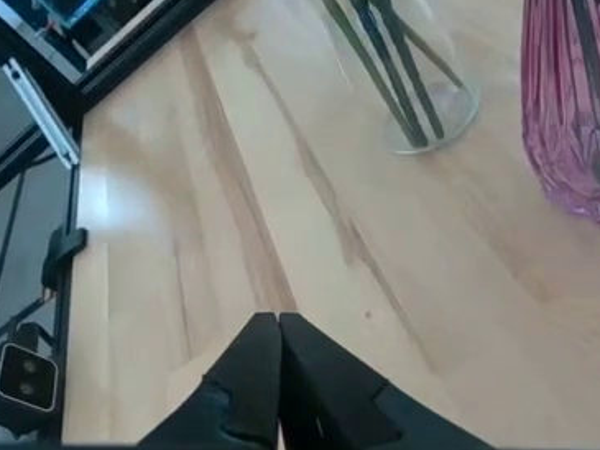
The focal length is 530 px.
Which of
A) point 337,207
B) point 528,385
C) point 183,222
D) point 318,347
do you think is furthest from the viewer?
point 183,222

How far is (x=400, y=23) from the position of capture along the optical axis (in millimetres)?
260

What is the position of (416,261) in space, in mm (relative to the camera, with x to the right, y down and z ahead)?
(54, 18, 260)

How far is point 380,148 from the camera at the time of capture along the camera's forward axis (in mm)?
320

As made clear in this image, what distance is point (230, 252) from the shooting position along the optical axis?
0.339 metres

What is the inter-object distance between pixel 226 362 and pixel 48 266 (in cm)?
43.5

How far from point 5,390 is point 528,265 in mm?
298

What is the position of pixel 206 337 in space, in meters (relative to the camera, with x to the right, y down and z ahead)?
(-0.055, 0.066, 0.305)

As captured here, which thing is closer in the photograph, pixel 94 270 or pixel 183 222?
pixel 183 222

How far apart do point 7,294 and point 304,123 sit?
2.421 m

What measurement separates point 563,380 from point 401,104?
0.150m

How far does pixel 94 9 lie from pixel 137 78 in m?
2.060

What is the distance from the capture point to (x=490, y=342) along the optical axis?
21.9cm

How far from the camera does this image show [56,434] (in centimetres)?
32.3

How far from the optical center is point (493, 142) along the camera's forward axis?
0.277m

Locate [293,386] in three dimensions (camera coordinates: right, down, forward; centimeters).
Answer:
(-0.1, 2.6, 8.4)

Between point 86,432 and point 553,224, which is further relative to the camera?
point 86,432

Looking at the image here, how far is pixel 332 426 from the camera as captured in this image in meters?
0.067

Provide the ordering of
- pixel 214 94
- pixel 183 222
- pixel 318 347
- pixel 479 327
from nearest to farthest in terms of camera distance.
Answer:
pixel 318 347 → pixel 479 327 → pixel 183 222 → pixel 214 94

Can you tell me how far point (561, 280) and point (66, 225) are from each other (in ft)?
1.423

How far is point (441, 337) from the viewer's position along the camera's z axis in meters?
0.231

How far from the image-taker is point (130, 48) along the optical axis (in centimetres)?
63.8
